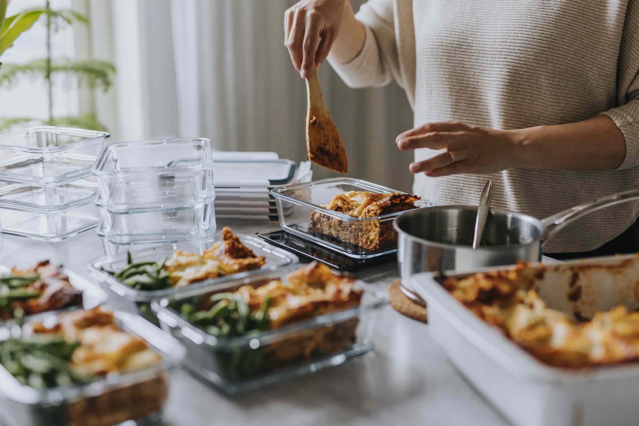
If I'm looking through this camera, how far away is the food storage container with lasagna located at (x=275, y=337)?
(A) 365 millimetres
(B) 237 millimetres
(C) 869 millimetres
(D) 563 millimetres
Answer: C
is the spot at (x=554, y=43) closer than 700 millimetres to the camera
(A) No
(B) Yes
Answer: A
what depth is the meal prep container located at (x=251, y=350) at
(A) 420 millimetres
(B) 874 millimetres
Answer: B
